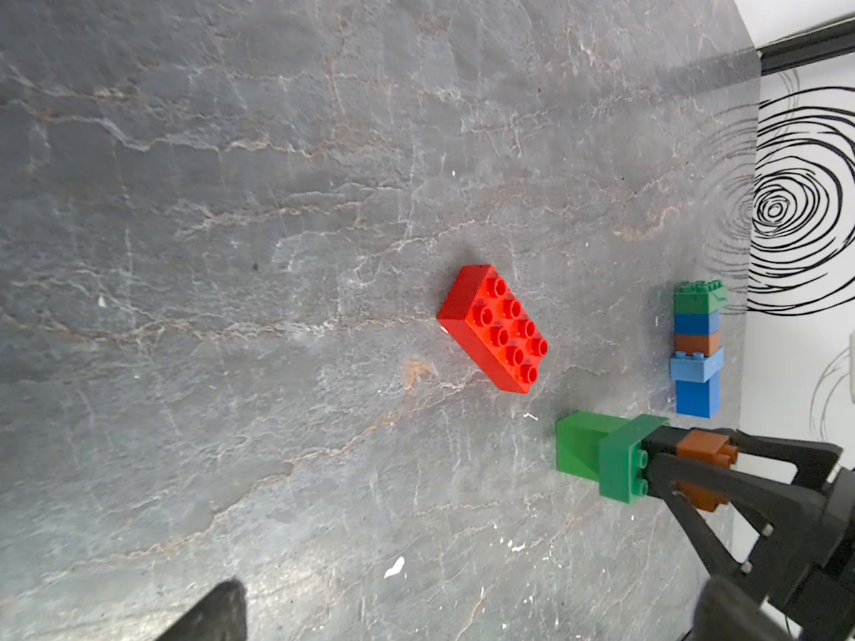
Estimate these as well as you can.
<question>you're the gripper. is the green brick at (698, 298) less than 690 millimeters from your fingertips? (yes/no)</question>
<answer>yes</answer>
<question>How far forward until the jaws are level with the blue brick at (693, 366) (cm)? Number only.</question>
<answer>33.0</answer>
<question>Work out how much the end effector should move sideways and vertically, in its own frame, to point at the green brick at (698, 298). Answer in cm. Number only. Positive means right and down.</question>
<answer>(22.0, 9.4)</answer>
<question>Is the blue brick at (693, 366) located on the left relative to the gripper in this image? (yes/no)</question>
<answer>no</answer>
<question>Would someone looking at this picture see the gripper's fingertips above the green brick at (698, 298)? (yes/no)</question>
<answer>no</answer>
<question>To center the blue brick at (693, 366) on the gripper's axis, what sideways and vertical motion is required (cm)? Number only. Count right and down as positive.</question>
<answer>(21.6, 14.9)</answer>
